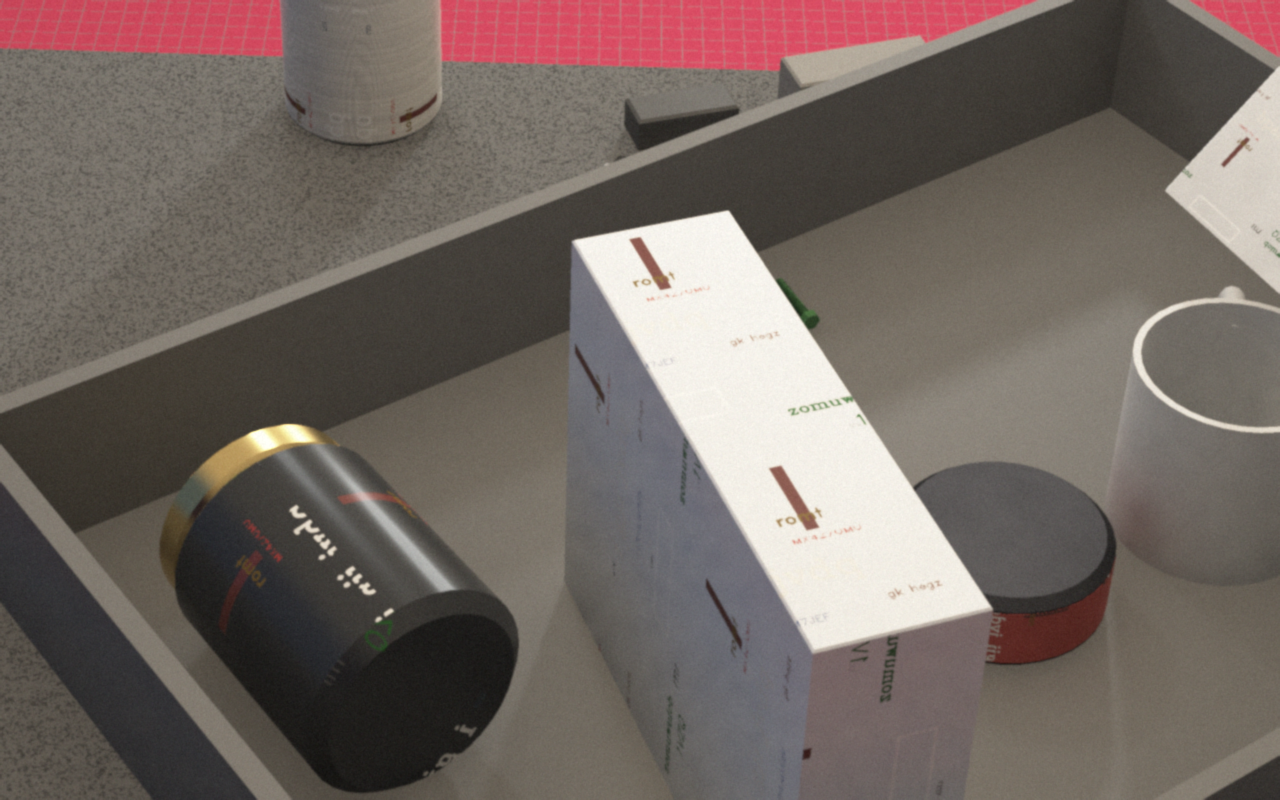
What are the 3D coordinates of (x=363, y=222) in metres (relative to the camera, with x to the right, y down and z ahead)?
(-0.125, -0.080, 1.279)

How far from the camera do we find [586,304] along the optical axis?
991mm

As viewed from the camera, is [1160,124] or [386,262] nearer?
[386,262]

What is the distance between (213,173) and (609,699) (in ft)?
1.251

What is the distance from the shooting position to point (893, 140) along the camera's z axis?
128.0 cm

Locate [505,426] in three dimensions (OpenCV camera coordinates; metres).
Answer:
(-0.055, 0.011, 1.168)

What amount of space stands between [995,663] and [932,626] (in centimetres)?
22.1

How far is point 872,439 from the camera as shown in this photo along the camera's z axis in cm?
91.4

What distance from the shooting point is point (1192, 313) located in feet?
3.673

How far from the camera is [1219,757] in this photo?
103.7 cm

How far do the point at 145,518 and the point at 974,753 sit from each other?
0.337 meters

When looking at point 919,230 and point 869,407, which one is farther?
point 919,230

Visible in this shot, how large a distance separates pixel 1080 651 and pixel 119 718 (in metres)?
0.359

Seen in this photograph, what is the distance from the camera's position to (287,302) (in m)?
1.109

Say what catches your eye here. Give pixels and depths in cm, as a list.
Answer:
- box (754, 539): 87.5 cm
- mug (1193, 464): 107.5 cm

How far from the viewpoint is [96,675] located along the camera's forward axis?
1.010 metres

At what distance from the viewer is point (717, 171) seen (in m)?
1.220

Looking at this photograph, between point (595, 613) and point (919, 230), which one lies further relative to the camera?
point (919, 230)
